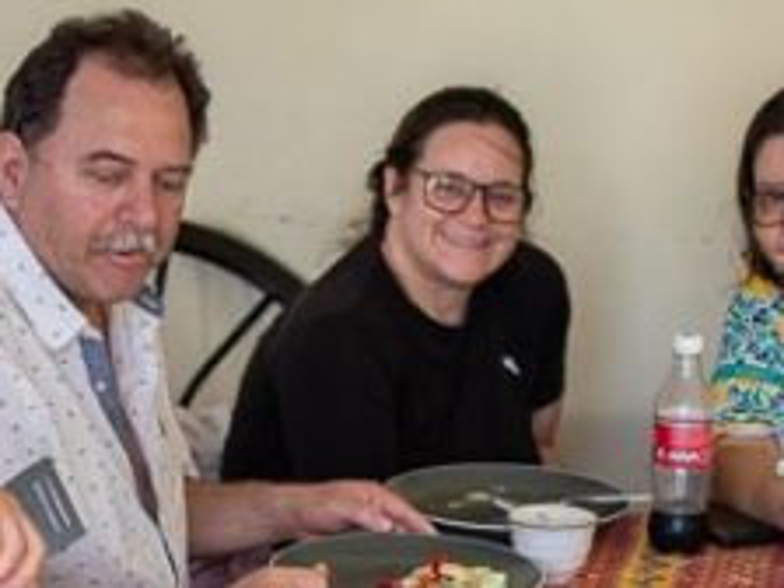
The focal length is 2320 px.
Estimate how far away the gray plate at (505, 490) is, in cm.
263.1
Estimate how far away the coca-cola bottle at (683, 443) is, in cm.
245.9
